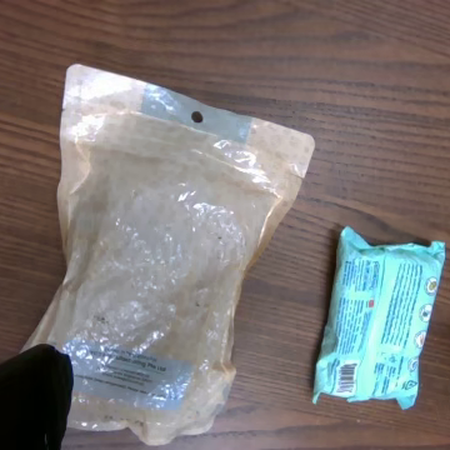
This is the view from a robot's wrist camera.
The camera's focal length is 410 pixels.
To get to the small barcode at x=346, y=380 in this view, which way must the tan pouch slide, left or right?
right

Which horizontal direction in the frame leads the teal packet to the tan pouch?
left

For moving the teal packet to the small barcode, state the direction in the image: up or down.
down

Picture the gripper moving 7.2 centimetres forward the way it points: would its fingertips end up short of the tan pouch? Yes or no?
yes

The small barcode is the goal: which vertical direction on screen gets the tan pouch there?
down

